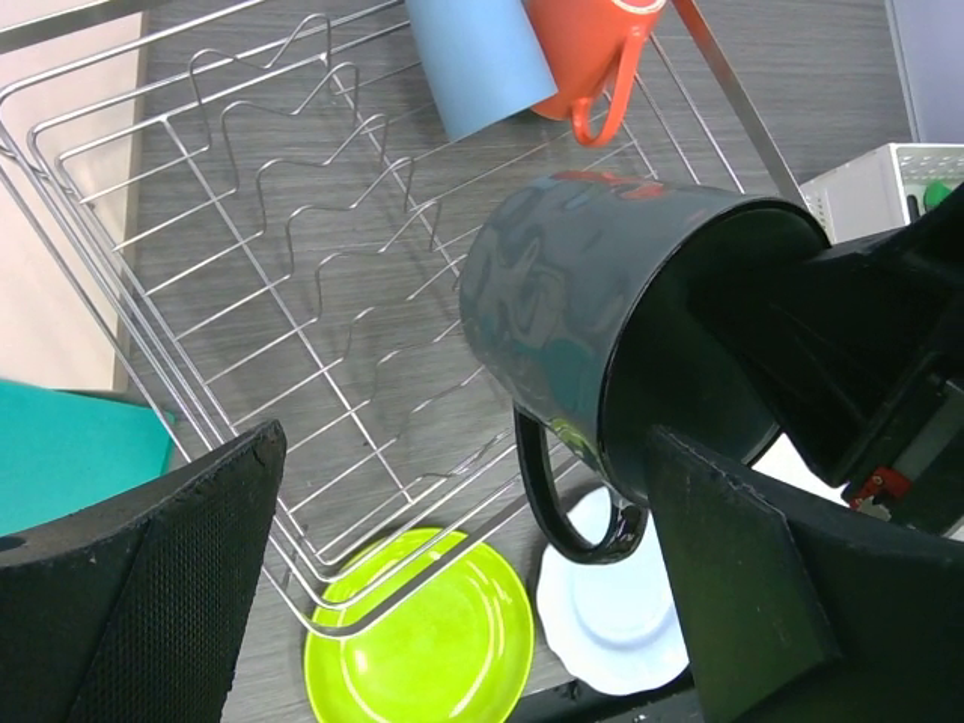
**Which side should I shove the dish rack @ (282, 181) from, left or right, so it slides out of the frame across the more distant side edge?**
Left.

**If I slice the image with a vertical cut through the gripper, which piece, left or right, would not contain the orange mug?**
Left.

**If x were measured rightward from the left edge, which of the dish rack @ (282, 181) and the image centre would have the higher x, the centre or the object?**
The centre.

